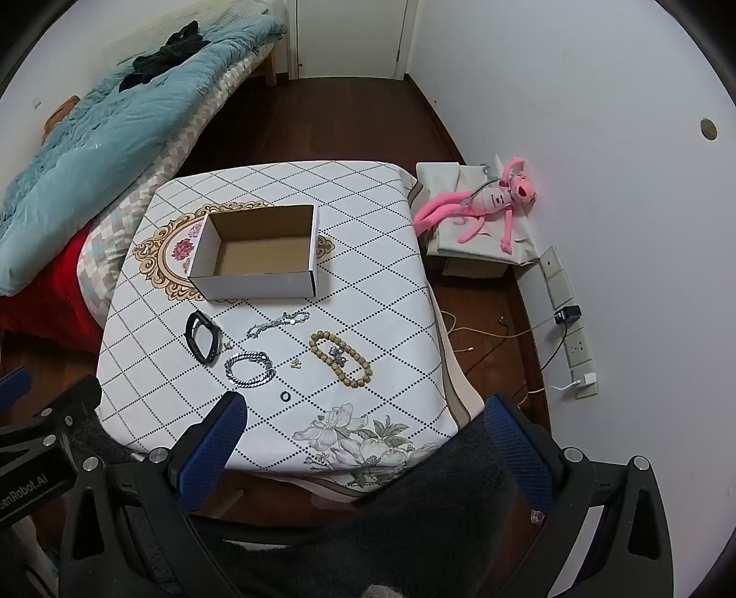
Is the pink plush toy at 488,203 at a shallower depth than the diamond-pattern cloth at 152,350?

no

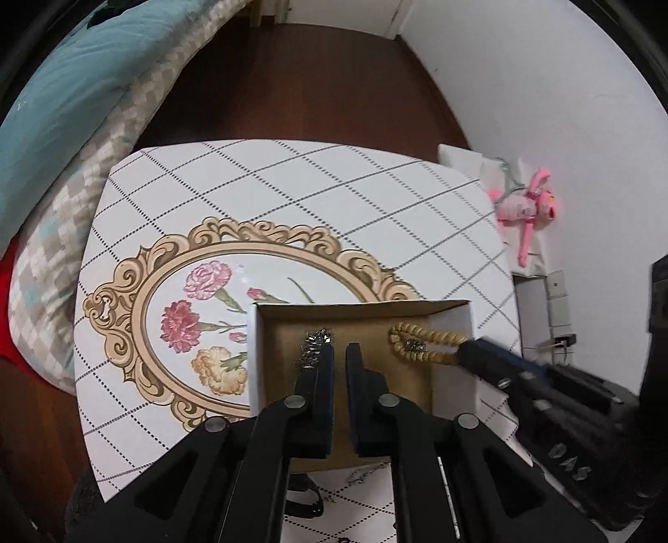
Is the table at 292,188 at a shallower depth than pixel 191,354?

no

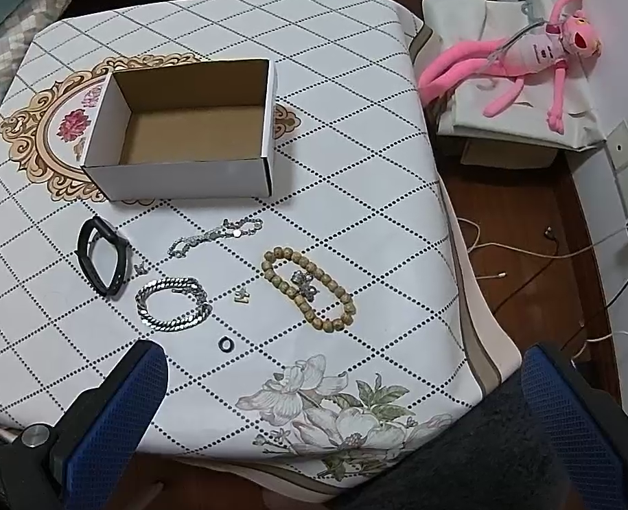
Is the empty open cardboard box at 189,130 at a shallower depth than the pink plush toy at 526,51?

yes

